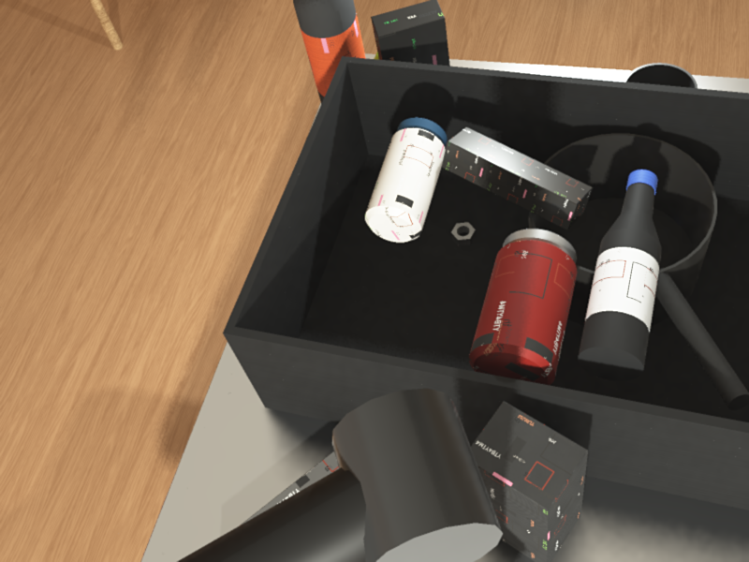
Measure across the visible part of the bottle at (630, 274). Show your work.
Real span ≈ 5.8 cm
Edges: (596, 268), (656, 280)
Apparent span = √((656 − 596)² + (280 − 268)²) = 61 px
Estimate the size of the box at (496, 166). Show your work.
Real span ≈ 16.6 cm
Edges: (447, 142), (583, 210)
Apparent span = √((583 − 447)² + (210 − 142)²) = 152 px
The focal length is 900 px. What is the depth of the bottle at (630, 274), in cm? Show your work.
Distance = focal length × real span ÷ apparent span = 900 × 5.8 ÷ 61 = 85.6 cm
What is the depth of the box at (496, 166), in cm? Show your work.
Distance = focal length × real span ÷ apparent span = 900 × 16.6 ÷ 152 = 98.3 cm
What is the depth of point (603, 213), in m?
1.11
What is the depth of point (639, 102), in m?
1.01
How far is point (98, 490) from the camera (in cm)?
177.7
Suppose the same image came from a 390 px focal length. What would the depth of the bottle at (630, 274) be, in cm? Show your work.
Distance = focal length × real span ÷ apparent span = 390 × 5.8 ÷ 61 = 37.1 cm
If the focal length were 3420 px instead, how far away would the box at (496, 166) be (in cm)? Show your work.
Distance = focal length × real span ÷ apparent span = 3420 × 16.6 ÷ 152 = 373.5 cm
